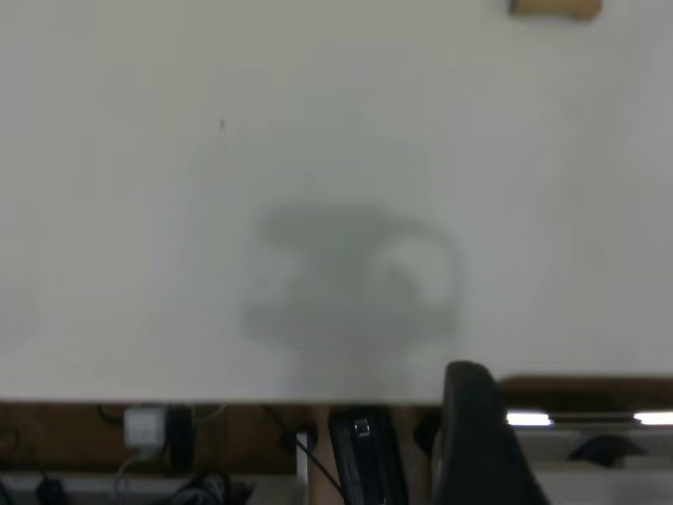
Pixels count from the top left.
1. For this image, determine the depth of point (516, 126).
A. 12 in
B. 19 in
B.
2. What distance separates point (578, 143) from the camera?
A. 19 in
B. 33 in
A.
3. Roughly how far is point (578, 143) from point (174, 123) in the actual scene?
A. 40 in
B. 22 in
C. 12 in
C.
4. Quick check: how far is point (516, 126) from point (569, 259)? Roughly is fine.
4 in
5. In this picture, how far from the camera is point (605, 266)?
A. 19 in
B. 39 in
A.
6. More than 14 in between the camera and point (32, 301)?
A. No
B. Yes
B.
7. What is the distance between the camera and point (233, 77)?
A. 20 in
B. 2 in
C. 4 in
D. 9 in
A.
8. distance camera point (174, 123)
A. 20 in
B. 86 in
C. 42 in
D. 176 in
A.
